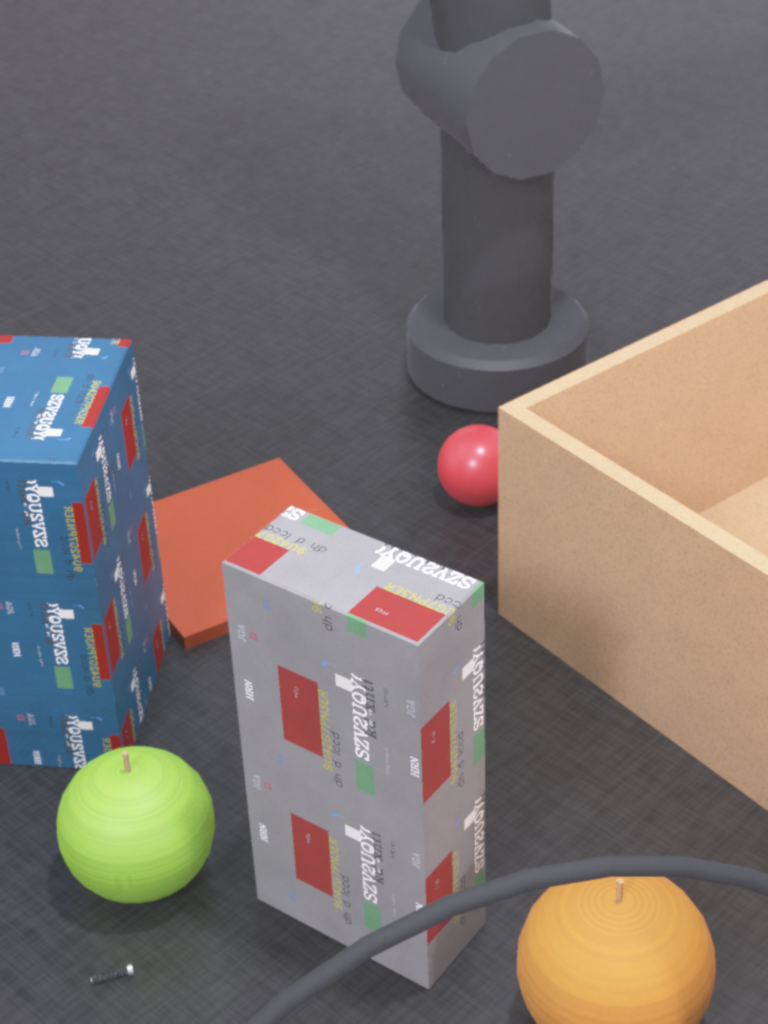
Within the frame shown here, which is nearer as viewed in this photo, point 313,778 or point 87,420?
point 313,778

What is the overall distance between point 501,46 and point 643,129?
1.449 ft

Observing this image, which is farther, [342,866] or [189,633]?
[189,633]

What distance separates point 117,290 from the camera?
119.9cm

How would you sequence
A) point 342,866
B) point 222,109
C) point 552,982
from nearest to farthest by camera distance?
1. point 552,982
2. point 342,866
3. point 222,109

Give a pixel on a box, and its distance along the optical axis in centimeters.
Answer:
(360, 732), 67.8 centimeters

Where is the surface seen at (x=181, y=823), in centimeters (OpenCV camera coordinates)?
(-8.1, 12.4, 75.1)

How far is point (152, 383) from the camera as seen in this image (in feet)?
3.633

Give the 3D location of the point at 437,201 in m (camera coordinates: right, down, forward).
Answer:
(0.036, -0.211, 1.284)

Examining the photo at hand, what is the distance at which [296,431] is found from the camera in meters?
1.061

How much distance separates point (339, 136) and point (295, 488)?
1.487 ft

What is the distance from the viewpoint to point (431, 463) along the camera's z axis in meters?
1.031

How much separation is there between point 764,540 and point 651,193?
0.398 m

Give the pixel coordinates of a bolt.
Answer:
[113, 974]

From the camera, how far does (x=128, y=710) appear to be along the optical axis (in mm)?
843

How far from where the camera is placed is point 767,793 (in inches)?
31.70

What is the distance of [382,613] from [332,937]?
0.177 m

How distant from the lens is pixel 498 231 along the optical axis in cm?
102.1

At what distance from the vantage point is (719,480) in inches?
38.48
